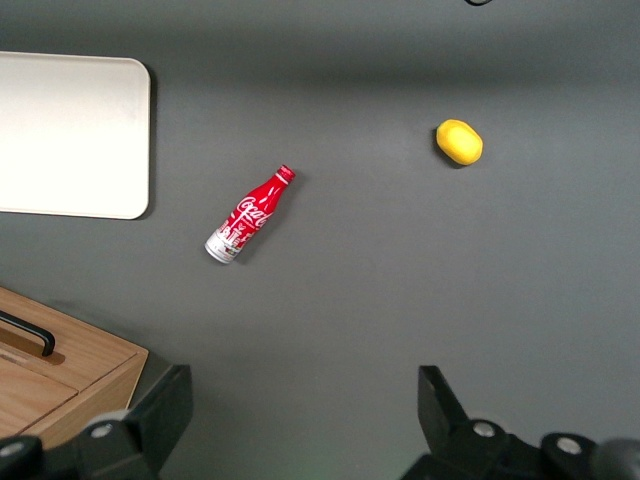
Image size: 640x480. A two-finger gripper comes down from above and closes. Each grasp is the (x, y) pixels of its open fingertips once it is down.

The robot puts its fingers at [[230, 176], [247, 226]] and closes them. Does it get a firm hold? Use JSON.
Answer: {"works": false, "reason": "finger_hits_object"}

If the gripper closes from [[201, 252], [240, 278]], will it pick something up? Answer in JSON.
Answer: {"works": false, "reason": "slips"}

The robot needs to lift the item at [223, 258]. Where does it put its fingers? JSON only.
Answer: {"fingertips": [[237, 198], [270, 227]]}

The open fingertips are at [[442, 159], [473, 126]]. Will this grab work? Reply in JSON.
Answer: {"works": true}

